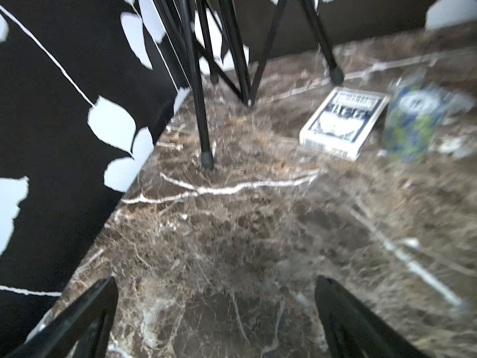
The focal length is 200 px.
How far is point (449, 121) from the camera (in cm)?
21.6
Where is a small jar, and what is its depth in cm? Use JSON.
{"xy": [411, 124], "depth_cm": 18.2}
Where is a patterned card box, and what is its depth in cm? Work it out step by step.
Position in the image: (343, 122)
Endpoints: (319, 106), (370, 134)
Size in the image = √((370 - 319)² + (134 - 106)²) = 58 px
Actual size ≈ 7.2 cm
Distance from the camera = focal length · actual size / size in the image = 200 · 7.2 / 58 = 24.8 cm
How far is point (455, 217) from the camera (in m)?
0.165
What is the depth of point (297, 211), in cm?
21.3
